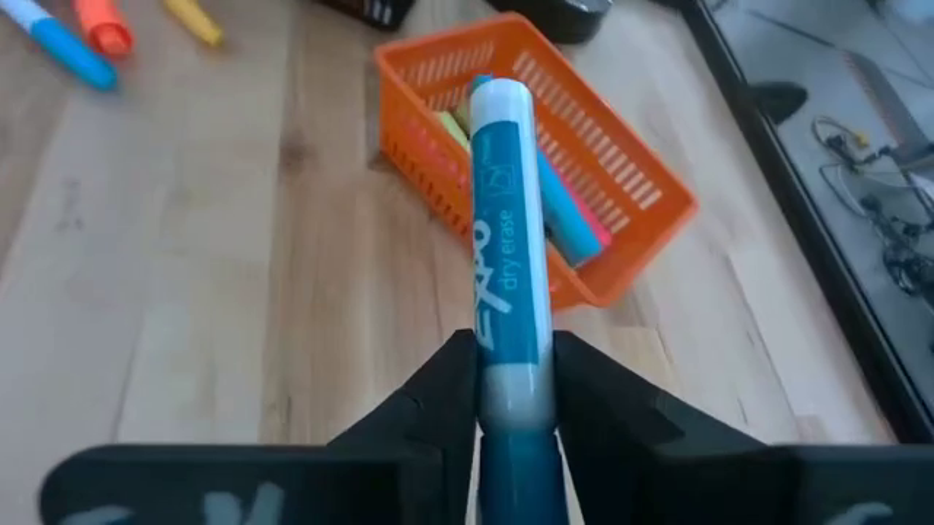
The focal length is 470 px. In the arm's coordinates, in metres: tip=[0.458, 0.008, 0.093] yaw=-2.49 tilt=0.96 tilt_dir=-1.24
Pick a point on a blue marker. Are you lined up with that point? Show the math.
Blue marker: pixel (520, 458)
Going straight down, the gripper lands at: (515, 345)
Offset right in the image ≈ -0.006 m
Offset up in the image ≈ -0.027 m
Image right, in the arm's axes = (cos(yaw), sin(yaw)) = (cos(-2.49), sin(-2.49)) = (-0.795, -0.606)
Image up, in the arm's axes = (-sin(yaw), cos(yaw)) = (0.606, -0.795)
Move = offset right · image right + offset up · image up = -0.006 · (-0.795, -0.606) + (-0.027) · (0.606, -0.795) = (-0.012, 0.025) m
Target = tip + move = (0.458, 0.008) + (-0.012, 0.025) = (0.446, 0.033) m
Distance to move = √((-0.012)² + 0.025²) = 0.028 m
Lined up (within 0.02 m)? 0.028 ≥ 0.02, so no
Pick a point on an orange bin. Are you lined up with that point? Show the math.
Orange bin: pixel (631, 190)
Going straight down, the gripper lands at: (515, 345)
Offset right in the image ≈ 0.120 m
Offset up in the image ≈ 0.136 m
Image right, in the arm's axes = (cos(yaw), sin(yaw)) = (cos(-2.49), sin(-2.49)) = (-0.795, -0.606)
Image up, in the arm's axes = (-sin(yaw), cos(yaw)) = (0.606, -0.795)
Move = offset right · image right + offset up · image up = 0.120 · (-0.795, -0.606) + 0.136 · (0.606, -0.795) = (-0.013, -0.181) m
Target = tip + move = (0.458, 0.008) + (-0.013, -0.181) = (0.445, -0.173) m
Distance to move = √((-0.013)² + (-0.181)²) = 0.181 m
Lined up (within 0.02 m)? 0.181 ≥ 0.02, so no
